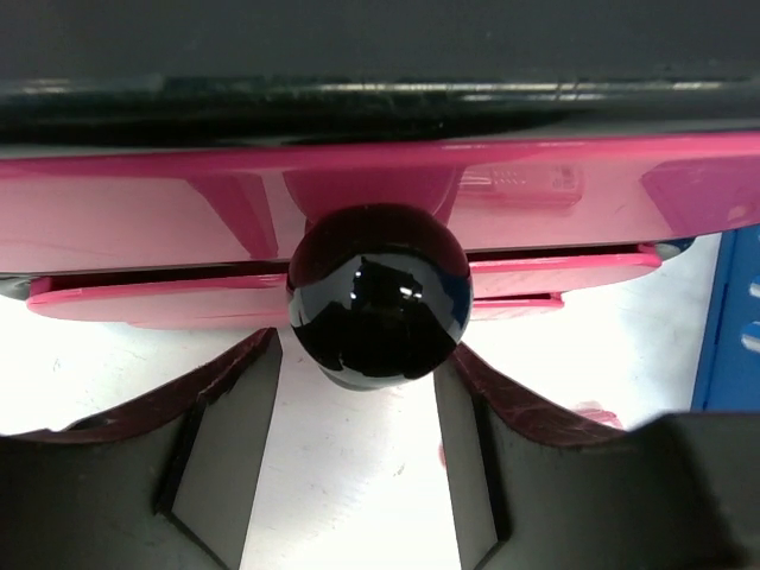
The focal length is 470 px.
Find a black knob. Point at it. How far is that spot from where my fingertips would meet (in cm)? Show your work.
Where the fingertips would meet: pixel (354, 342), depth ≈ 14.9 cm
Black knob: pixel (378, 273), depth ≈ 7.0 cm
Forward = object depth - fingertip depth = 7.0 - 14.9 = -7.9 cm
Right of the fingertips ≈ 0.6 cm
Down from the fingertips ≈ -1.9 cm
Total distance = sqrt(forward^2 + right^2 + down^2) = sqrt((-7.9)^2 + 0.6^2 + (-1.9)^2) = 8.1 cm
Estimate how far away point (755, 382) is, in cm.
20.4
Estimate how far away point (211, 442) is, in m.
0.091
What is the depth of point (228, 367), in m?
0.108
